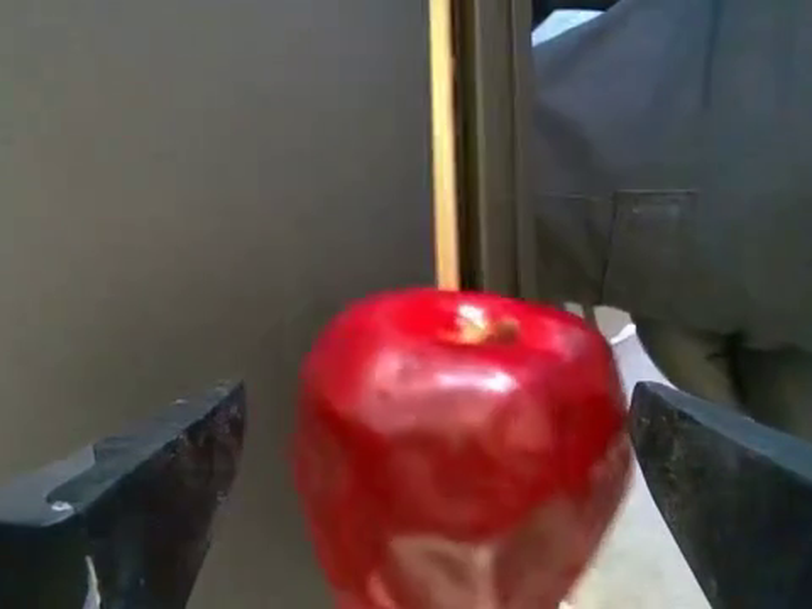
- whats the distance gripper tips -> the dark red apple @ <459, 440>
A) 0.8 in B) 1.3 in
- A
